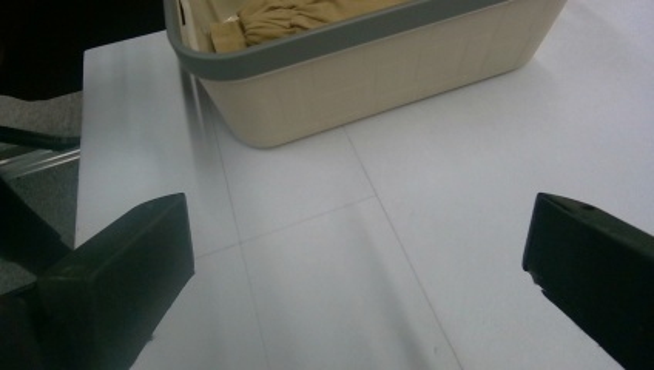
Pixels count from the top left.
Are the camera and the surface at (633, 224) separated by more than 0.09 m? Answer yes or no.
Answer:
yes
